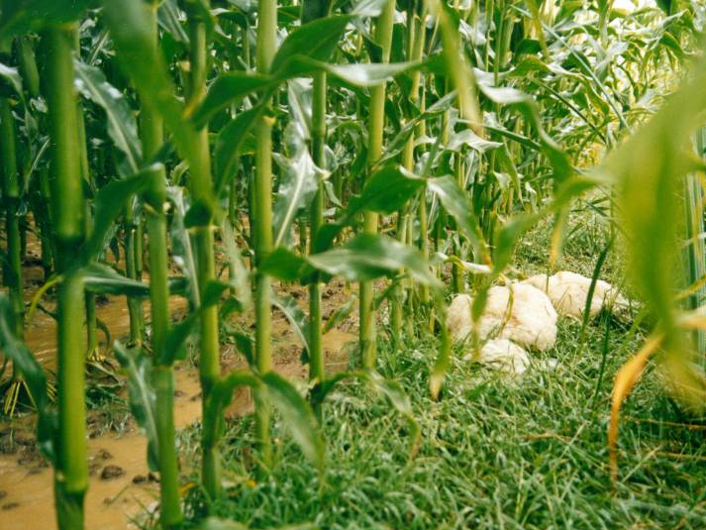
1. the plant stem at (67, 293) vs the white foam clump at (505, 323), which is further away
Answer in JSON.
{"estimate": "white foam clump"}
2. how far between the white foam clump at (505, 323) and the plant stem at (67, 293)
Measure in inches. Answer in JSON.
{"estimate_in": 33.7}
